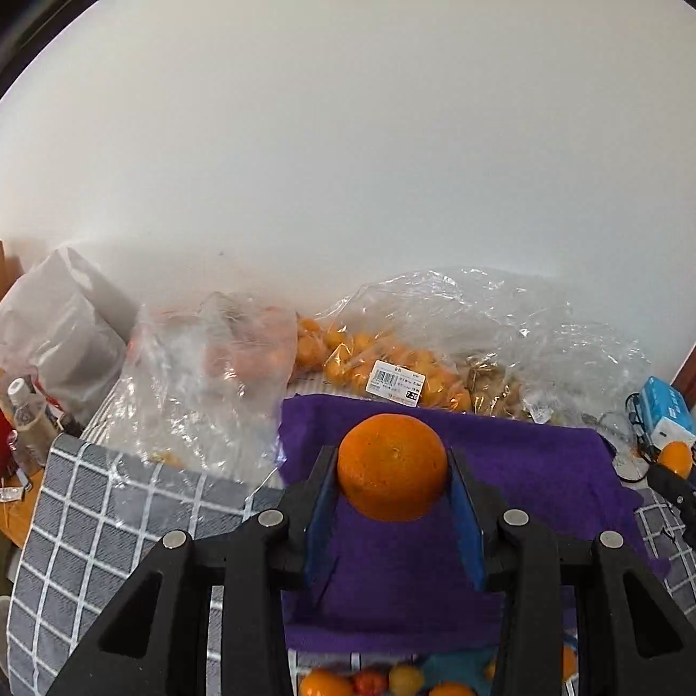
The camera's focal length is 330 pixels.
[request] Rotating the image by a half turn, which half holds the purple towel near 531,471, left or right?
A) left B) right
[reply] A
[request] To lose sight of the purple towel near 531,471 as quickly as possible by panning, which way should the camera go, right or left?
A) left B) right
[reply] A
